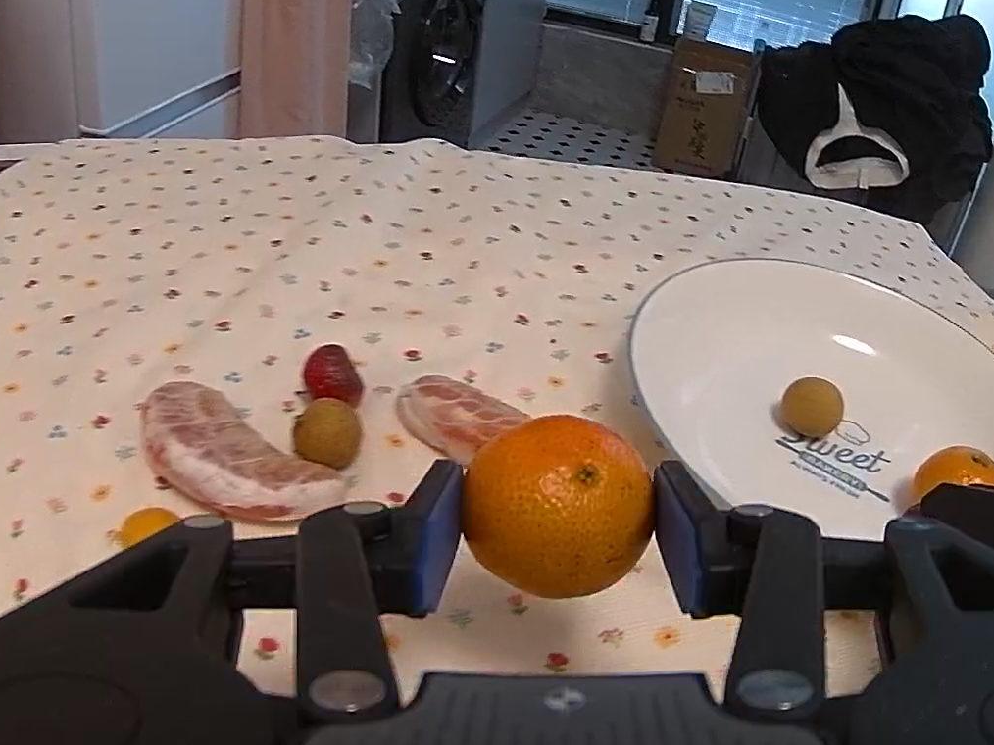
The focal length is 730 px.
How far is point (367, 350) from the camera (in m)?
0.32
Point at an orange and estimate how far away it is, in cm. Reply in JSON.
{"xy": [556, 500], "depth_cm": 13.3}
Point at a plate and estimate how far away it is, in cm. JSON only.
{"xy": [724, 332], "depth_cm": 34.2}
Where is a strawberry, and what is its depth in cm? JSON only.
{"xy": [326, 372], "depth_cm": 27.2}
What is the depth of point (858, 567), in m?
0.09
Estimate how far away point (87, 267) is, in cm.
33.0
